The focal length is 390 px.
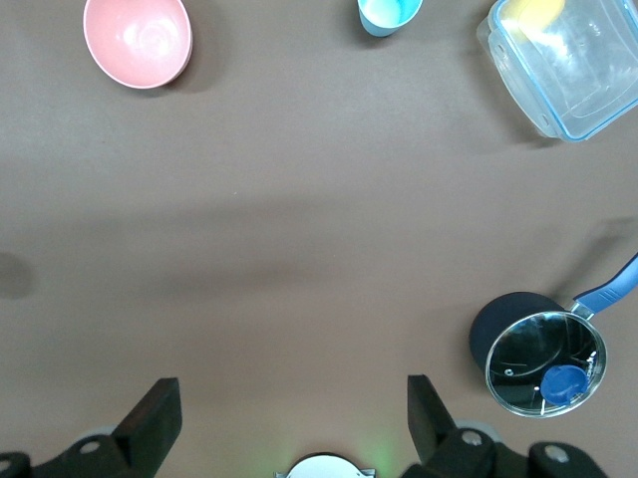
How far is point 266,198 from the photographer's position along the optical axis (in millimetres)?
579

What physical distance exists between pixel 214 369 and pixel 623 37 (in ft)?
2.447

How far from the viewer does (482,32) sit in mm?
507

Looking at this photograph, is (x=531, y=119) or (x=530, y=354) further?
(x=530, y=354)

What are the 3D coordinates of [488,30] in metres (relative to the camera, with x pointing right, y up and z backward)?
(0.218, 0.273, -0.496)

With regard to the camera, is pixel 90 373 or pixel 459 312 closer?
pixel 459 312

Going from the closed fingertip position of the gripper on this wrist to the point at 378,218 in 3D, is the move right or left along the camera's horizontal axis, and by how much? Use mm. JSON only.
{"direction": "right", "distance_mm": 97}

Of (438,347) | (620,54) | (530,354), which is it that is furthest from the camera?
(438,347)

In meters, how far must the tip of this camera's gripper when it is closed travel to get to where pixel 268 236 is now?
0.440

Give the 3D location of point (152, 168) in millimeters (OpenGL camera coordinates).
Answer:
(-252, 107, -571)

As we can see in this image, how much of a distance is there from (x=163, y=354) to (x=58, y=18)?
0.520m

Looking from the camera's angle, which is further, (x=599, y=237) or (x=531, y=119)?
(x=599, y=237)

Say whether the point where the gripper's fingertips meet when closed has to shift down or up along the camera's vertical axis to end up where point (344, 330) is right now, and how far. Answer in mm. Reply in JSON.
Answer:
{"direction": "down", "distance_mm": 87}

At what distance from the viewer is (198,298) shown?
62.1cm

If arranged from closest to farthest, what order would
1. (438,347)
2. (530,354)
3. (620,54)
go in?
1. (620,54)
2. (530,354)
3. (438,347)

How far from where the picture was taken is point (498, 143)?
552 mm

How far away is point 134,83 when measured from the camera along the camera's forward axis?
50.4cm

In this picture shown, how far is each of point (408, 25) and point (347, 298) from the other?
1.320 feet

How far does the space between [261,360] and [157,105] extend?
43.1 centimetres

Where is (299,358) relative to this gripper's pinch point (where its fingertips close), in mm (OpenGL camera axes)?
(-26, -139, -481)

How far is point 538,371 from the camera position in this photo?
1.920ft

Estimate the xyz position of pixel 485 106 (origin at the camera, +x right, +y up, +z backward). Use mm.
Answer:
(232, 189, -539)

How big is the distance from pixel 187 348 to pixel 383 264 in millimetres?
353

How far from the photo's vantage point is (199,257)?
0.604 meters

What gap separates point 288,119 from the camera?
0.550 m

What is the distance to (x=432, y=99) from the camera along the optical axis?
1.768 ft

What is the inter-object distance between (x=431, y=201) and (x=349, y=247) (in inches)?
5.52
